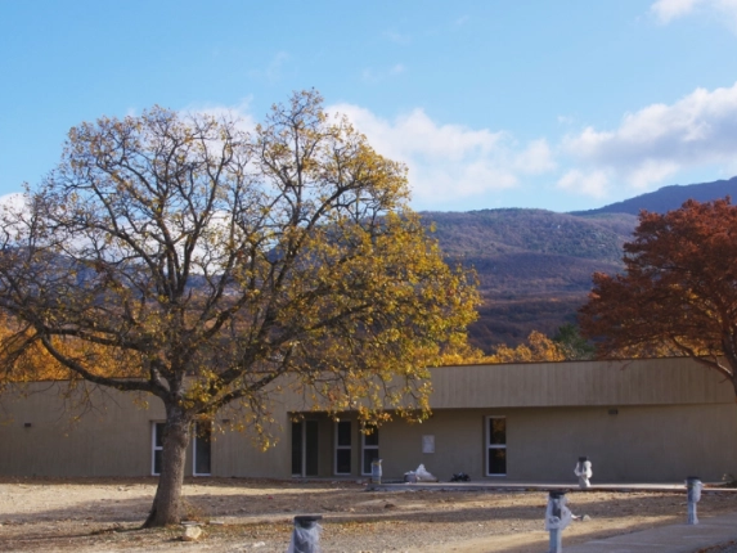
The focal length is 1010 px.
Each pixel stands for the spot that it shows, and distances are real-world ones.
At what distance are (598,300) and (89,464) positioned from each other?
1983 centimetres

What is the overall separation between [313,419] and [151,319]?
69.6 ft

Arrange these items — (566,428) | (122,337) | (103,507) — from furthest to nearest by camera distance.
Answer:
1. (566,428)
2. (103,507)
3. (122,337)

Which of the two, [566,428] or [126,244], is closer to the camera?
[126,244]

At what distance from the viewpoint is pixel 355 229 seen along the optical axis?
55.3 ft

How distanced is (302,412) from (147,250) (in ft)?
59.3

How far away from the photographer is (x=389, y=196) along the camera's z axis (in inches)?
691

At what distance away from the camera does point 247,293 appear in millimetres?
16473

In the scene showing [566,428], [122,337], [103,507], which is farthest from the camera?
[566,428]

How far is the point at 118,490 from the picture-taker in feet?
93.7

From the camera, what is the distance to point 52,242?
16.7 meters

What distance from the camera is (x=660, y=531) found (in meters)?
15.7

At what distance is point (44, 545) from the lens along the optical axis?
16141 mm

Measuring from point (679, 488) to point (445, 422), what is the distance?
915 cm

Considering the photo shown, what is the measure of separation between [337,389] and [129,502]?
9557 millimetres

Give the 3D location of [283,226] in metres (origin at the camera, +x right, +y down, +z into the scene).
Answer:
(-1.44, -0.84, 17.19)

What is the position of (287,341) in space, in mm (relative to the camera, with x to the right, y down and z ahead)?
(-1323, 1062, 16590)

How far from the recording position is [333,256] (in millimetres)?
16688

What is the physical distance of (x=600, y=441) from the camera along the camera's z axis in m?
30.9

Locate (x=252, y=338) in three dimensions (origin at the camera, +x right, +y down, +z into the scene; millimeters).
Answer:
(-1880, 1014, 16517)

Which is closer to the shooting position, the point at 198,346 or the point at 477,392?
the point at 198,346

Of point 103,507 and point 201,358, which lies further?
point 103,507

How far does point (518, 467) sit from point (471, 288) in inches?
645
